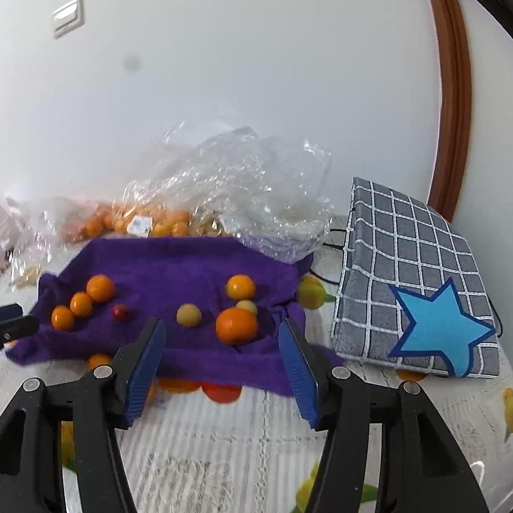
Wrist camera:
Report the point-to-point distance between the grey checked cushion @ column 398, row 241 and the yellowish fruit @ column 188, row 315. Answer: 0.313 m.
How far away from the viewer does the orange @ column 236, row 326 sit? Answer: 0.235 m.
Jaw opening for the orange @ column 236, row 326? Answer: 0.042 m.
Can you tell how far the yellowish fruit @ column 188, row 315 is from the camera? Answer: 0.268 m.
